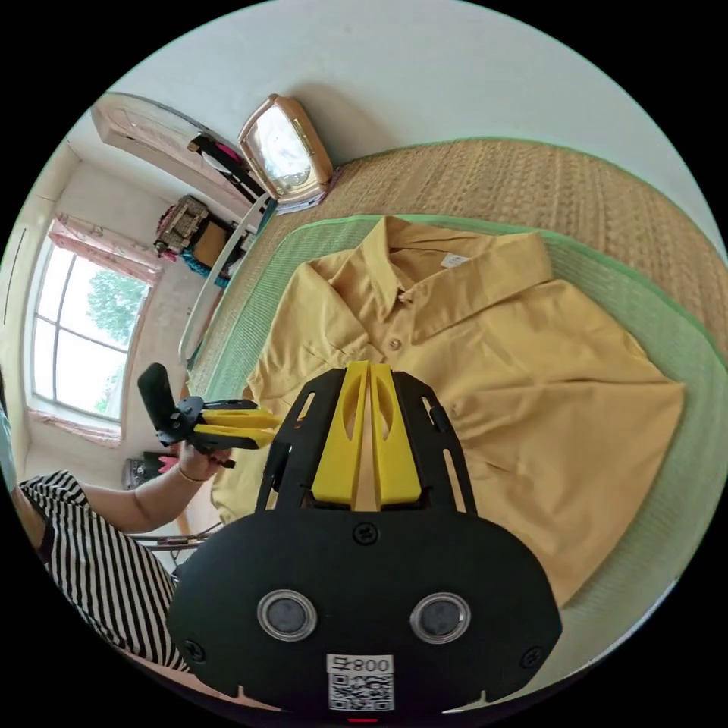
distance the spot at x=493, y=298 and the spot at x=214, y=208
(in cm) Roughly is fine. Tell me briefly. Around 206 centimeters, point to point.
Taking the spot at x=493, y=298 as the reference, how far behind it is the spot at x=222, y=489 in depth? (in cm) Roughly is fine. Tell me briefly. 19 centimeters behind.
The spot at x=274, y=328 closer than the spot at x=214, y=208? (Y/N) Y
Depth to the spot at x=343, y=327, please. (in cm) Roughly is fine. Tell me briefly. Roughly 28 centimeters from the viewpoint.
